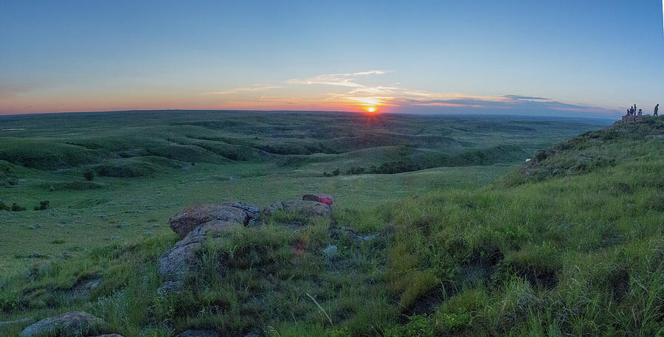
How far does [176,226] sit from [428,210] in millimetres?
6146

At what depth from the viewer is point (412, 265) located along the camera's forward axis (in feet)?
18.8

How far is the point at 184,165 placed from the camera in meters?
55.8

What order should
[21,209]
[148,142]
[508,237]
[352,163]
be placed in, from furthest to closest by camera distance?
[148,142], [352,163], [21,209], [508,237]

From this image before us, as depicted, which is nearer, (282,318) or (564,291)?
(564,291)

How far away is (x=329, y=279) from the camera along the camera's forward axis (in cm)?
584

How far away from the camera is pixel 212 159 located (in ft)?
211

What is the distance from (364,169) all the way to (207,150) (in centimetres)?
3774

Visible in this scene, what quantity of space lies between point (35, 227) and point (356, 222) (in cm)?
1922

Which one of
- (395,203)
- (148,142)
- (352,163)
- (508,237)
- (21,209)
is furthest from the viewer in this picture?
(148,142)

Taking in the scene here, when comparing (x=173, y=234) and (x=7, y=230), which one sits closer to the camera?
(x=173, y=234)

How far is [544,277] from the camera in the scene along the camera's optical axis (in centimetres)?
489

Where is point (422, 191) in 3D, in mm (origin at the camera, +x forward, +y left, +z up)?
(25219, -6446, -1631)

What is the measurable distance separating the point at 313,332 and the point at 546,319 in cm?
253

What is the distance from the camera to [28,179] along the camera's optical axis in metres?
42.1

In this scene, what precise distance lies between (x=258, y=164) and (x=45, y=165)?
30177 mm

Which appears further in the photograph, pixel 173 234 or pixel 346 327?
pixel 173 234

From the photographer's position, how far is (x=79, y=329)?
4.54 meters

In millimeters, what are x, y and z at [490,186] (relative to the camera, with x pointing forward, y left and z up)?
(15219, -6812, -794)

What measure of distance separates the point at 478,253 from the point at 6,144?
7265cm

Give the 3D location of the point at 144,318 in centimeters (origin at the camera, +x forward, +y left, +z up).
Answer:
(508, 269, -216)

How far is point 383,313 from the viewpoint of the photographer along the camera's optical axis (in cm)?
450

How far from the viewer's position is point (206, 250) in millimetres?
6414
